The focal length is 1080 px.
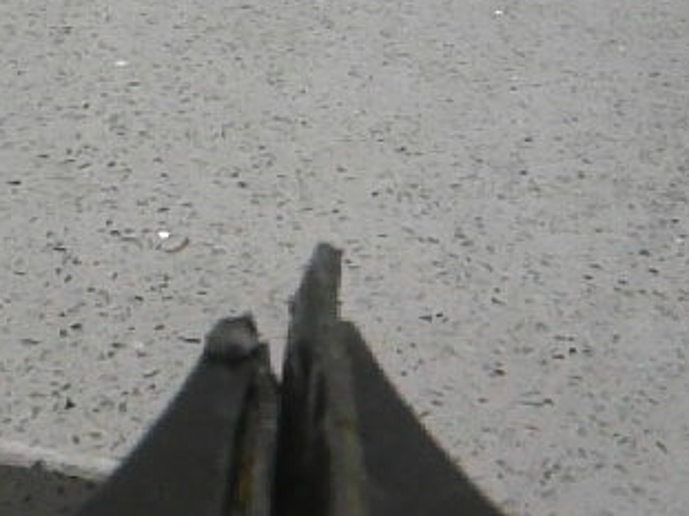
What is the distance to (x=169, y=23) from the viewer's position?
33.9 centimetres

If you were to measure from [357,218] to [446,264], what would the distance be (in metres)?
0.025

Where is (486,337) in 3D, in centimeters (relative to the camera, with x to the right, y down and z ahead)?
(3.0, 1.7, 23.5)

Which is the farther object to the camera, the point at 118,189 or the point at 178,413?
the point at 118,189

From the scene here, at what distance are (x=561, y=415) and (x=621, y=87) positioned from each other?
16.6 cm

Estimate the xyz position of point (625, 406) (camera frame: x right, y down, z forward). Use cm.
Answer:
(5.6, 2.9, 22.5)

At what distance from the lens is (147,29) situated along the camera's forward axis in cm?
33.2

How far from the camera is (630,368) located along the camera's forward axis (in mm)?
235

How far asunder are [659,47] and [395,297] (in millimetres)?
197

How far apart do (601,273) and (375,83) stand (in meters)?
0.100

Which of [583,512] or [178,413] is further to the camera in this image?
[583,512]

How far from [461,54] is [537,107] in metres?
0.039

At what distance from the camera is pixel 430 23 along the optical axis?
1.227 ft

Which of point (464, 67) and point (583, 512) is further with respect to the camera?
point (464, 67)

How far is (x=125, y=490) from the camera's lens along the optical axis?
0.083 m

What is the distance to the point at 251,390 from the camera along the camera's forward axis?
0.344ft

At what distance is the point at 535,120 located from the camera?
32.4 cm

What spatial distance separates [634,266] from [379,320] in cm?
7.2

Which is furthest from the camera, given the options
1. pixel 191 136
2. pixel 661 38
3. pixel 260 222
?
pixel 661 38

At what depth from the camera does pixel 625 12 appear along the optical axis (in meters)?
0.413

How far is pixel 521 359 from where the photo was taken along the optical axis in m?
0.231

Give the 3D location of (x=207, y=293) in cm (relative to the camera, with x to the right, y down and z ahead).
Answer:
(-2.9, 0.7, 23.1)

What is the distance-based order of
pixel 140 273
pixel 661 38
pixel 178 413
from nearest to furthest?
1. pixel 178 413
2. pixel 140 273
3. pixel 661 38
